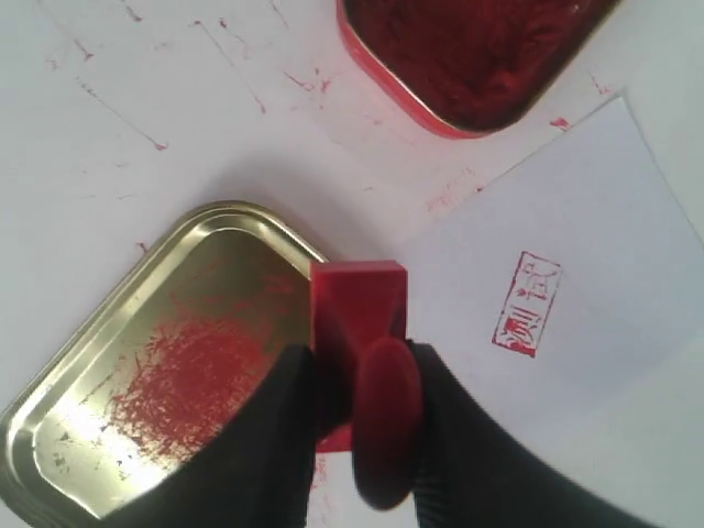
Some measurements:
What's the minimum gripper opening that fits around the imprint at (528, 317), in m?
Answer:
0.019 m.
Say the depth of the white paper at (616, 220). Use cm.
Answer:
23.0 cm.
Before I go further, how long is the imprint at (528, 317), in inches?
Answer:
1.6 in.
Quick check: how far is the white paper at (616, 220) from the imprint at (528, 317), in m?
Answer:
0.056 m.
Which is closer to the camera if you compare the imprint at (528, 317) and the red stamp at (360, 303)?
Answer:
The red stamp.
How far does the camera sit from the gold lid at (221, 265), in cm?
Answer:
20.2 cm.
